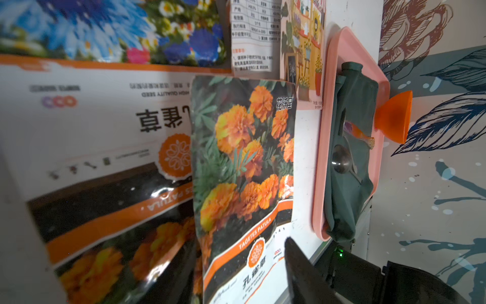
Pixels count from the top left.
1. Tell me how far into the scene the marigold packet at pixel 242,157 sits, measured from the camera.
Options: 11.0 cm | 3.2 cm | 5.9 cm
11.0 cm
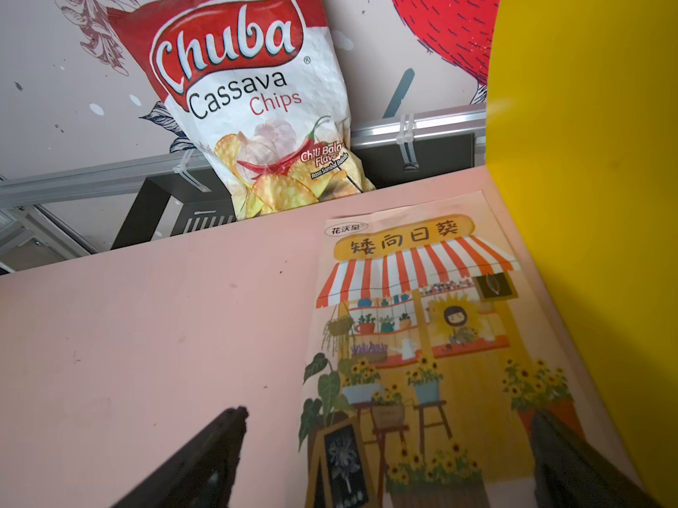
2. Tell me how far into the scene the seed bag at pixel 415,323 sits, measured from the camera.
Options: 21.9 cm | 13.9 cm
13.9 cm
